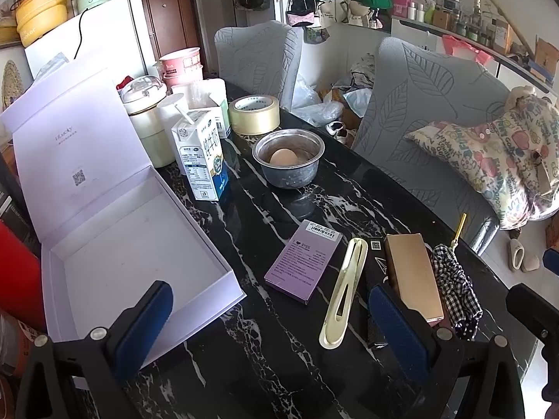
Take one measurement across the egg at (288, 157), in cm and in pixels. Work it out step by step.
True size ≈ 3.9 cm
Edge pixels: (270, 157), (298, 157)
Size in pixels = 298 - 270 = 28 px
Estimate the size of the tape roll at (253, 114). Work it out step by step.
True size ≈ 9.7 cm
Edge pixels: (229, 117), (279, 113)
Size in pixels = √((279 - 229)² + (117 - 113)²) = 50 px
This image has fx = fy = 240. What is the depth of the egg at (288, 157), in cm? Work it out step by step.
Depth = focal length × true size / size in pixels = 240 × 3.9 / 28 = 33.4 cm
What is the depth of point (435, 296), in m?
0.175
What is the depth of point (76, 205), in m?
0.259
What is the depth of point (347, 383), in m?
0.169
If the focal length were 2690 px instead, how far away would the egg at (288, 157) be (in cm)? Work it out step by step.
Depth = focal length × true size / size in pixels = 2690 × 3.9 / 28 = 374.7 cm
